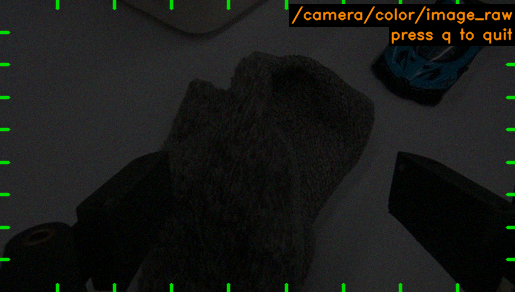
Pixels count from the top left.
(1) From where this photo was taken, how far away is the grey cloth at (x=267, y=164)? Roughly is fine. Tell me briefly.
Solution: The camera is 0.13 metres from the grey cloth at (x=267, y=164).
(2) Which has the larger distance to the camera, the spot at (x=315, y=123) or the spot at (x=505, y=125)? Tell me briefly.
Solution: That's the spot at (x=505, y=125).
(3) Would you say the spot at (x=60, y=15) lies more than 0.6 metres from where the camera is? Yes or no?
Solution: No
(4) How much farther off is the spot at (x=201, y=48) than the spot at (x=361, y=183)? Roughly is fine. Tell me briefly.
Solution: My estimate is 0.07 metres.
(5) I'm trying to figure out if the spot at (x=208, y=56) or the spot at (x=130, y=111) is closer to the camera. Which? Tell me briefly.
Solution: The spot at (x=130, y=111) is nearer.
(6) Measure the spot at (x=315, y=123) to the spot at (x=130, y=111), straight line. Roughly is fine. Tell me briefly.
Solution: Close to 0.15 metres.
